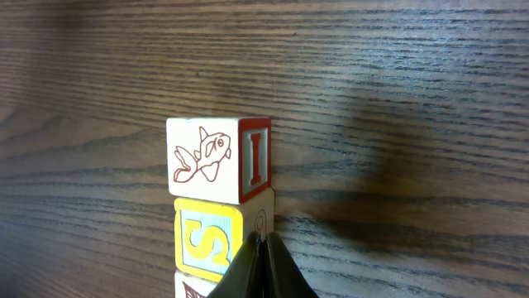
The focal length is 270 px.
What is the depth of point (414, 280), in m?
0.100
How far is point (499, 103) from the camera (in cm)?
8.4
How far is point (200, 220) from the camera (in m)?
0.098
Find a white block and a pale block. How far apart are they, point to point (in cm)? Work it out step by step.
White block: at (192, 284), depth ≈ 10.2 cm
Pale block: at (219, 153), depth ≈ 9.1 cm
Difference in the image plane ≈ 5.2 cm
Depth difference = 10.2 − 9.1 = 1.1 cm
Straight-line distance = √(difference in the image plane² + depth difference²) = √(5.2² + 1.1²) = 5.3 cm
